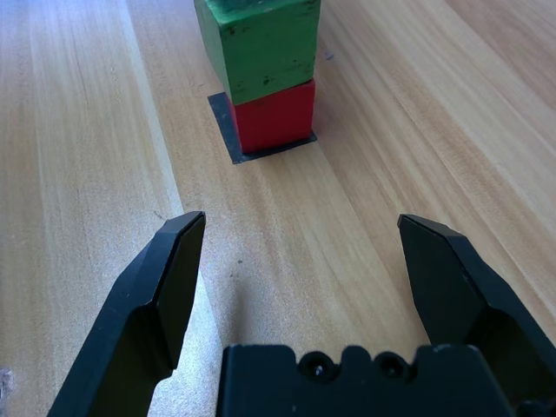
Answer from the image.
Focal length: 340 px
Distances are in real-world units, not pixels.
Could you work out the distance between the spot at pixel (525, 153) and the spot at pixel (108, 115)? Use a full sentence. The Euclidean distance from the spot at pixel (525, 153) to the spot at pixel (108, 115) measures 9.5 inches.
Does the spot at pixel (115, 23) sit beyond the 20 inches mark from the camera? no
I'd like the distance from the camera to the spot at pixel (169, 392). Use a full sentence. From the lens, the spot at pixel (169, 392) is about 5.5 inches away.
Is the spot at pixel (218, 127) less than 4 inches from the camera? no
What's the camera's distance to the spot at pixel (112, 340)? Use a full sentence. The camera is separated from the spot at pixel (112, 340) by 2.7 inches.
